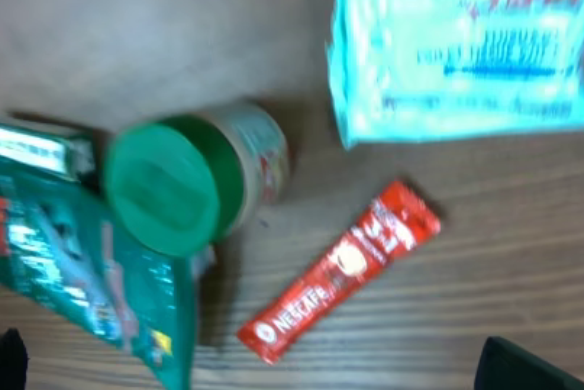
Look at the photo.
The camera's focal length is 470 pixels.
the packet located at column 462, row 34 left-right offset relative to the gripper: 3 in to the right
the packet located at column 462, row 34 ahead of fingertips along the gripper's pointing direction: 5 in
